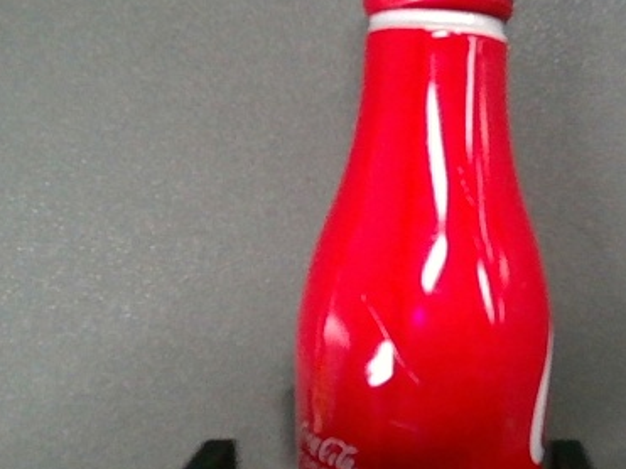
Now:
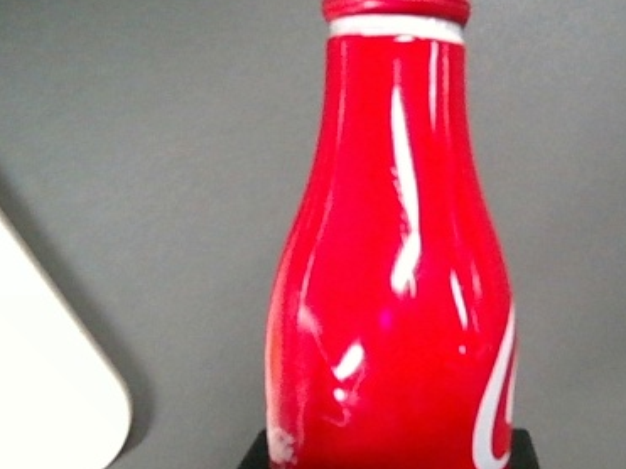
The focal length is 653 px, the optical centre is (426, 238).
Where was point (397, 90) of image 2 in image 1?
moved
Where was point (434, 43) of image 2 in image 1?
moved
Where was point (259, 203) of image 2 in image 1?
[161, 224]
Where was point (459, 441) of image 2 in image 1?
moved
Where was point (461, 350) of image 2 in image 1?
moved
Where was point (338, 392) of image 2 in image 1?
moved
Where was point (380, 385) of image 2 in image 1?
moved
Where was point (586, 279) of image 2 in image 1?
out of view
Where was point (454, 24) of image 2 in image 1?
moved
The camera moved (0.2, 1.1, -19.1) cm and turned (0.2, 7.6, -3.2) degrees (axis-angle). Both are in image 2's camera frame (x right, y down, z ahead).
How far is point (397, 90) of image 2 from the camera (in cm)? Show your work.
Match in image 1: it moved, so can't triangulate
Estimated depth: about 11.3 cm
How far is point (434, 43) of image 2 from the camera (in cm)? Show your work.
Match in image 1: it moved, so can't triangulate
Estimated depth: about 11.4 cm
